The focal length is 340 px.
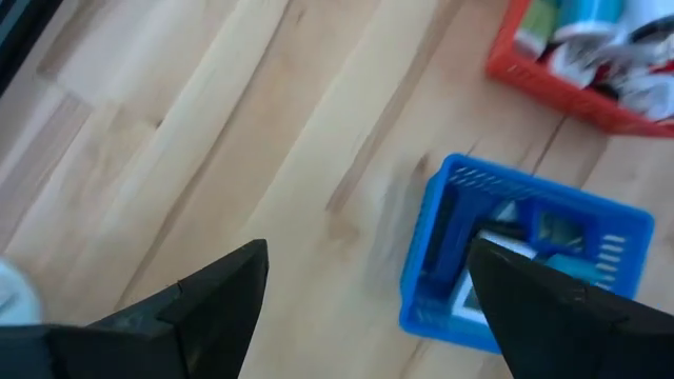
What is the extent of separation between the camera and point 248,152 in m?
0.25

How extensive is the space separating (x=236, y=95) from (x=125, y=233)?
0.13m

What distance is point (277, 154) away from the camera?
25.4 centimetres

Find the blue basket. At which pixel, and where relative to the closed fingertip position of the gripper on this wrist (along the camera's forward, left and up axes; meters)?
[514, 182], offset (0.112, -0.104, 0.026)

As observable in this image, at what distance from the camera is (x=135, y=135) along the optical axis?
0.24 metres

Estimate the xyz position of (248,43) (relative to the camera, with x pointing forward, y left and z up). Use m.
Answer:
(0.249, 0.067, 0.110)

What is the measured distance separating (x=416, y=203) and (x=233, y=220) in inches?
5.50

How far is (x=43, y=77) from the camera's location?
0.23 m

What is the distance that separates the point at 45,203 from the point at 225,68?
15.8 cm

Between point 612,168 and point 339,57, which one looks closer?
point 339,57

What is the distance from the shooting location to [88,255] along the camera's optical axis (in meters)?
0.24

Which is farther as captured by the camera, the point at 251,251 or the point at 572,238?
the point at 572,238

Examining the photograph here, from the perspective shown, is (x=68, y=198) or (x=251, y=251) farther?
(x=68, y=198)

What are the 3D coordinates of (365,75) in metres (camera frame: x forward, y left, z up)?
(0.259, -0.020, 0.090)

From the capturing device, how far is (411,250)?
251 millimetres

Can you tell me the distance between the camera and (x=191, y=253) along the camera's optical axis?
0.816ft

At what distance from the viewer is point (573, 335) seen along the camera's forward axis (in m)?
0.07

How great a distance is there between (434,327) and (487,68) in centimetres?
19.5
